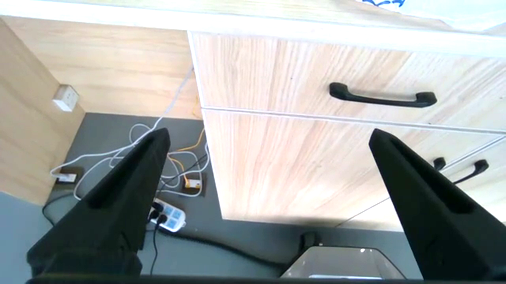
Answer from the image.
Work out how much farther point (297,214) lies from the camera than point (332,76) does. About 52.4 centimeters.
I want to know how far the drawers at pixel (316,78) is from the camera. About 28.1 centimeters from the camera.
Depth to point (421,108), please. About 31.6 centimeters.
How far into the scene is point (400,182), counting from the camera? Its depth is about 10.5 centimeters.
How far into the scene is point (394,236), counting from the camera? The depth is 94.6 centimeters.
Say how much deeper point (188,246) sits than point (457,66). Roughly 63.1 centimeters.
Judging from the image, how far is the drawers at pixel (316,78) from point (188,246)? Looks like 78.6 centimeters.
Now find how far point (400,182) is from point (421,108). Estimated: 26.4 centimeters.
